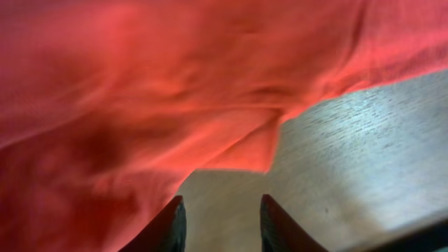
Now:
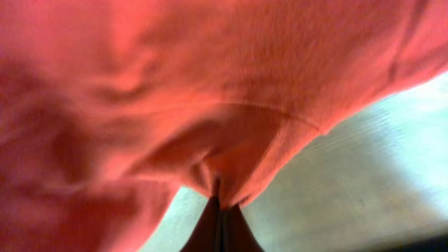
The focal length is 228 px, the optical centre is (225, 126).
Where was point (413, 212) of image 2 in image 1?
[365, 222]
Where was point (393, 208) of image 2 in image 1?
[350, 218]
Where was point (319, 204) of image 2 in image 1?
[292, 214]
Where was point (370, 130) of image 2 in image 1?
[330, 145]
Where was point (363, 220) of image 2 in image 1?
[328, 231]
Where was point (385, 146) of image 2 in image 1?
[341, 159]
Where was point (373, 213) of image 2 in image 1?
[335, 223]
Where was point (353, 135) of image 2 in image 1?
[318, 149]
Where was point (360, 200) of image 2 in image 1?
[325, 210]
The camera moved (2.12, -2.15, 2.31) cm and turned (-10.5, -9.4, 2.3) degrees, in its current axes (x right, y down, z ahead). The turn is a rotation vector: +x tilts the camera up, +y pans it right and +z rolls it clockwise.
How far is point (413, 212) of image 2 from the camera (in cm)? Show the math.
Match in image 1: (365, 222)
Lens distortion: small
Corrected for the turn = (365, 222) rotated by (10.5, 9.4, -2.3) degrees = (415, 178)
Disparity in y = 178 − 212 = -34 px
Pixels from centre = 178 − 126 = 52 px
Depth = (focal length × move down − pixels from centre × move ahead) ÷ disparity = (228 × (-2.15) − 52 × 2.31) ÷ (-34) = (-490.2 − 120.12) ÷ (-34) = -610.32 ÷ (-34) = 18.0 cm
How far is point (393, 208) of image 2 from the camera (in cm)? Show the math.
Match in image 1: (350, 218)
Lens distortion: small
Corrected for the turn = (350, 218) rotated by (10.5, 9.4, -2.3) degrees = (398, 174)
Disparity in y = 174 − 208 = -34 px
Pixels from centre = 174 − 126 = 48 px
Depth = (focal length × move down − pixels from centre × move ahead) ÷ disparity = (228 × (-2.15) − 48 × 2.31) ÷ (-34) = (-490.2 − 110.88) ÷ (-34) = -601.08 ÷ (-34) = 17.7 cm
